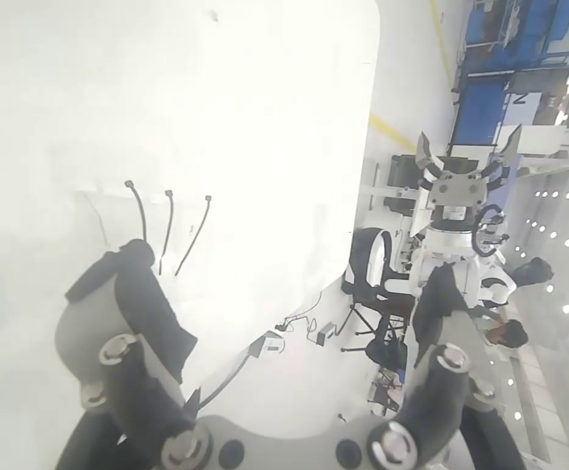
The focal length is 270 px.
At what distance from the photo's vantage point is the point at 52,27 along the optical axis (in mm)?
198

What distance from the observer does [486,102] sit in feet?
13.44

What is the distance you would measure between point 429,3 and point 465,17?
164.5 cm

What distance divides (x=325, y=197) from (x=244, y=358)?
131.3 centimetres

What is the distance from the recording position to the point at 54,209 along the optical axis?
209mm

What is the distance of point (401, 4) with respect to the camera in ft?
7.42

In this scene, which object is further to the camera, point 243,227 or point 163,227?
point 243,227

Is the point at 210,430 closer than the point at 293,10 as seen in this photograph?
Yes

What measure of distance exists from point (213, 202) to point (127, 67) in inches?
5.44

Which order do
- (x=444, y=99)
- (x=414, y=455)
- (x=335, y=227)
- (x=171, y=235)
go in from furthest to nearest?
(x=444, y=99) → (x=335, y=227) → (x=171, y=235) → (x=414, y=455)

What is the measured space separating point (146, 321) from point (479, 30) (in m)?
5.33

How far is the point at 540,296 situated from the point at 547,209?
66.30 inches

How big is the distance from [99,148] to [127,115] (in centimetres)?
3.7

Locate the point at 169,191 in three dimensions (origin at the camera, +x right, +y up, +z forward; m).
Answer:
(-0.113, 0.040, 0.281)

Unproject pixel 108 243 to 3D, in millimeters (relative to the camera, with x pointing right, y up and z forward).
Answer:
(-149, -9, 240)

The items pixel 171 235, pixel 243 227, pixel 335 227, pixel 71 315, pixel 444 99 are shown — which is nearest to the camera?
pixel 71 315

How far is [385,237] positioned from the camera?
243.8cm

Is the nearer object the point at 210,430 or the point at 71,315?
the point at 210,430

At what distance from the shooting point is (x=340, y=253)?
27.07 inches

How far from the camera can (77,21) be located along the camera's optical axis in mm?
208

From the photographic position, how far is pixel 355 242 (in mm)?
2477

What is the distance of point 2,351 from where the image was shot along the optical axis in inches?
7.61

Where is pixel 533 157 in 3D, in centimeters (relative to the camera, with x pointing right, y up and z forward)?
(453.0, 136.9, 486.3)
